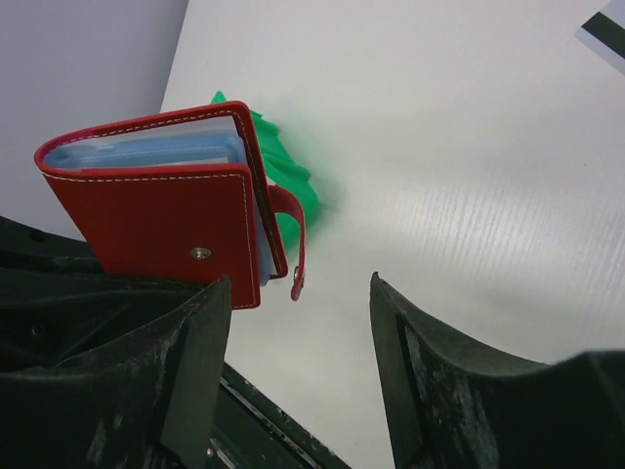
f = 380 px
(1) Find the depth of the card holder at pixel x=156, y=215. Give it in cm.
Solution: Approximately 15 cm
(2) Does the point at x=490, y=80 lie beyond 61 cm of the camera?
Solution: No
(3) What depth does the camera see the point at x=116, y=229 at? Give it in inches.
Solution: Approximately 6 in
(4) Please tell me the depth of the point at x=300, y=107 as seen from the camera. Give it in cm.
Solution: Approximately 46 cm
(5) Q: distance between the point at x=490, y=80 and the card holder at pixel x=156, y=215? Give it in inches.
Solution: Approximately 11 in
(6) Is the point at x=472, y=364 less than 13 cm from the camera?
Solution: Yes
